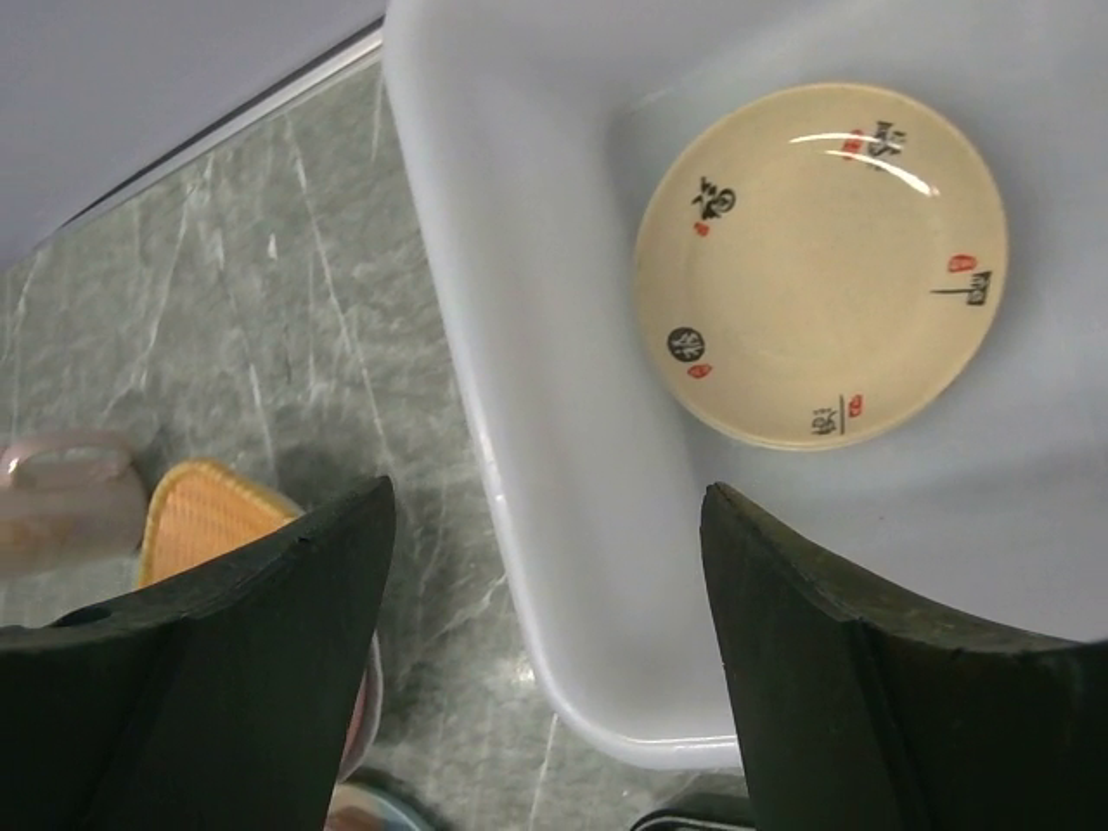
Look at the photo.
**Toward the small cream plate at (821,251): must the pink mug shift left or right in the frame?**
right

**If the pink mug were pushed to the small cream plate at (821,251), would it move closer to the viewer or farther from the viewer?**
closer

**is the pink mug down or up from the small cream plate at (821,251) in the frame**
down

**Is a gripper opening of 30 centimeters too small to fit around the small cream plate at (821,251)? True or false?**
False

